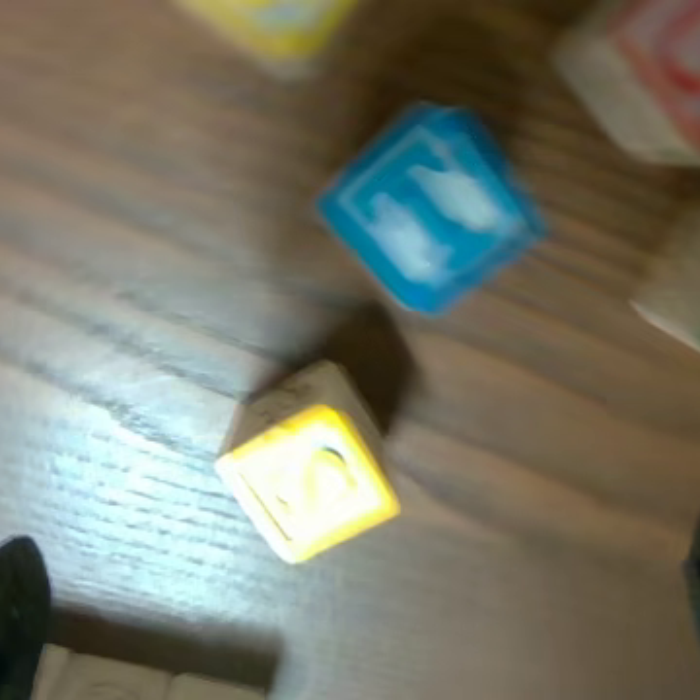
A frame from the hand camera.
[request] To widen the gap between the blue cube at pixel (430,203) and the yellow cube at pixel (310,483), which way in the picture should the blue cube at pixel (430,203) be slid, right or left?
[reply] right
[request] If the photo is cropped starting at the lower edge, would the blue cube at pixel (430,203) be removed before the yellow cube at pixel (310,483)?
[reply] no
[request] Turn the picture a full 360 degrees. Is the yellow cube at pixel (310,483) now to the right or left of the blue cube at pixel (430,203)?
[reply] left
